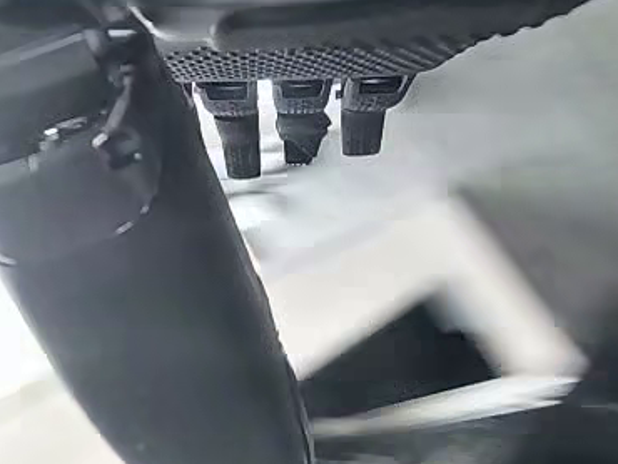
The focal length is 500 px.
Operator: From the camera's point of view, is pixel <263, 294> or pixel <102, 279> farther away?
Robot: Pixel <263, 294>
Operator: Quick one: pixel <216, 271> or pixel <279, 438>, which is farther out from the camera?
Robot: Pixel <279, 438>
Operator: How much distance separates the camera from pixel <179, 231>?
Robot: 6.4 centimetres
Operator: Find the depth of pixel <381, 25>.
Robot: 5.9 centimetres
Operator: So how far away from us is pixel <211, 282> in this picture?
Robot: 7.0 centimetres
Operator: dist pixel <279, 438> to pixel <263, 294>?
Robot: 2.7 centimetres
